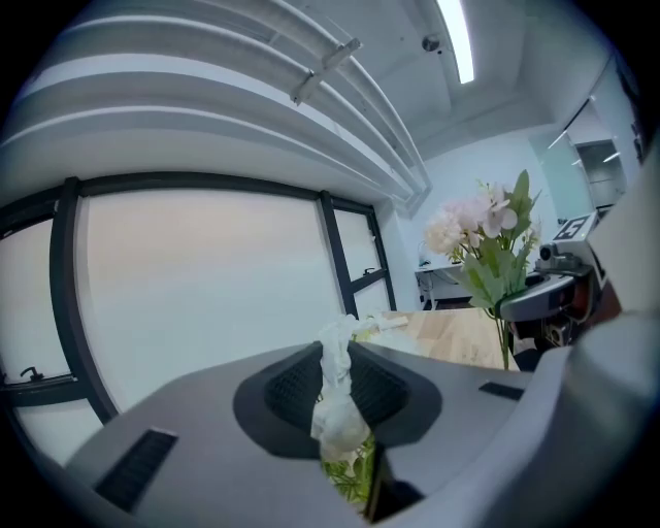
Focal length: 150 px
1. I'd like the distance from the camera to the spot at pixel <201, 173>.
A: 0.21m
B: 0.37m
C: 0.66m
C
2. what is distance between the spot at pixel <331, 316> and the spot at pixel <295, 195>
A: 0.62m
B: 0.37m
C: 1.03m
C
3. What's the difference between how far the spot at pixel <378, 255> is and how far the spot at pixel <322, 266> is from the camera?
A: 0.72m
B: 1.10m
A
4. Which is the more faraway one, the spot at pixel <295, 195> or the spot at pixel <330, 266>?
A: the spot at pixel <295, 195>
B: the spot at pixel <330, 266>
B
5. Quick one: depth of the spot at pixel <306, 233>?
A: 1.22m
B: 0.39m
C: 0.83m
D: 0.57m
A
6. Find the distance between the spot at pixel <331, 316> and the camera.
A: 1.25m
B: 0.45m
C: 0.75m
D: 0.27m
A
